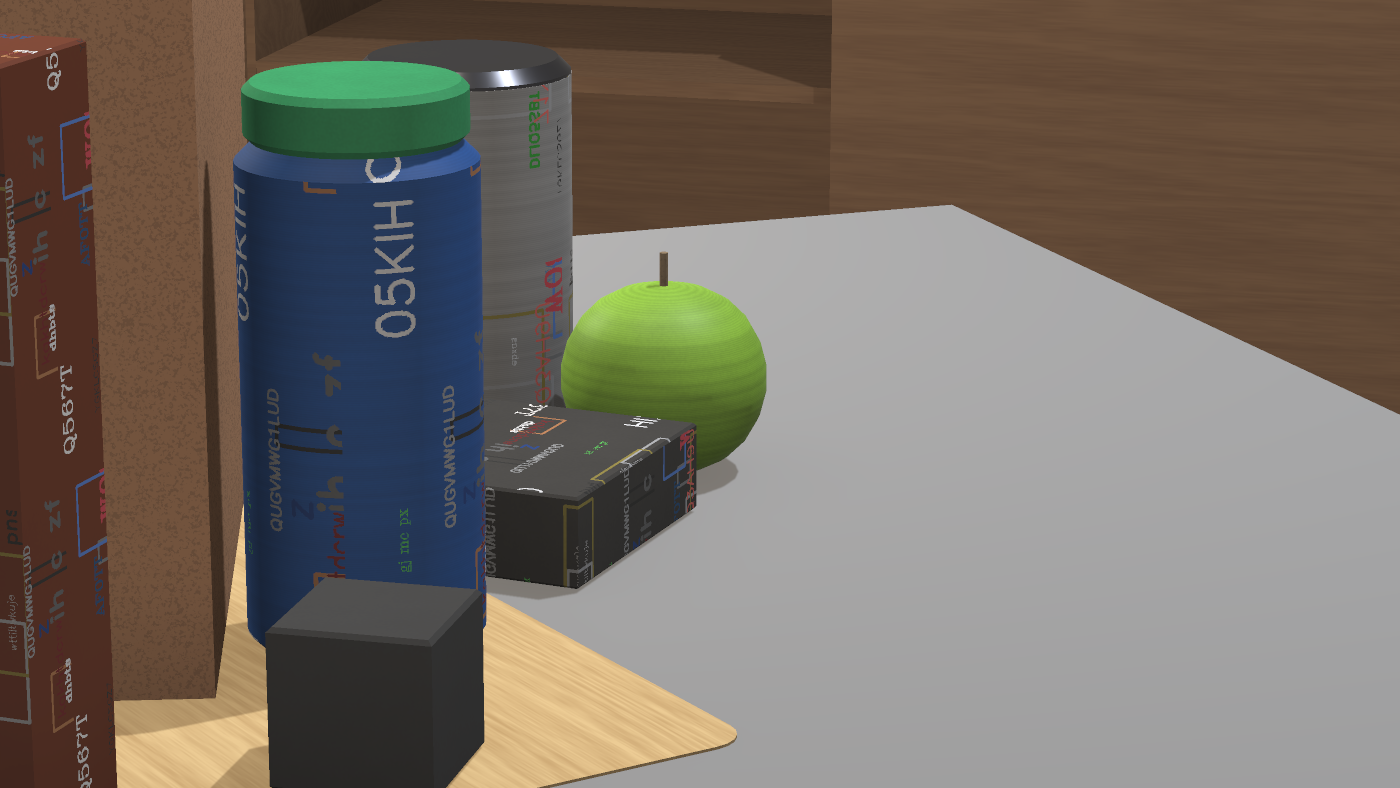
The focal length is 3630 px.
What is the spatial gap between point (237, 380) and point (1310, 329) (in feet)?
4.079

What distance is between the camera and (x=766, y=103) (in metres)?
2.525

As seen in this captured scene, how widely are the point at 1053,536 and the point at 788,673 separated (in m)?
0.141

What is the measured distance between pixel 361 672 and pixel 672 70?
148.2 centimetres

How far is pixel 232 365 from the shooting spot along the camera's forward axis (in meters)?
1.021

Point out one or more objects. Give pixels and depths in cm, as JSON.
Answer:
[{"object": "block", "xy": [375, 686], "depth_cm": 83.5}]

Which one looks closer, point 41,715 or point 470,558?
point 41,715

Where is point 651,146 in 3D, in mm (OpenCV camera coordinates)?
(-34, -174, 2553)

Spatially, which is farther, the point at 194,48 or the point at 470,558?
the point at 470,558

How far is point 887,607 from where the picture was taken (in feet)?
3.220

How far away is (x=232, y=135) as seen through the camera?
1044mm

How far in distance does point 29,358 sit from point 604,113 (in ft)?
5.854

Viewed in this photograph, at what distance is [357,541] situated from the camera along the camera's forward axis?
0.909 meters

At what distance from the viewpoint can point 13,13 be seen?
33.85 inches

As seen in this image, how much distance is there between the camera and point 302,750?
843 mm

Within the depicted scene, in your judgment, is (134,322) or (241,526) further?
(241,526)

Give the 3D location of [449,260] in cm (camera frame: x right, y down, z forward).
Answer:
(-6.2, -3.3, 90.2)

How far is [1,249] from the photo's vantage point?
0.770 meters
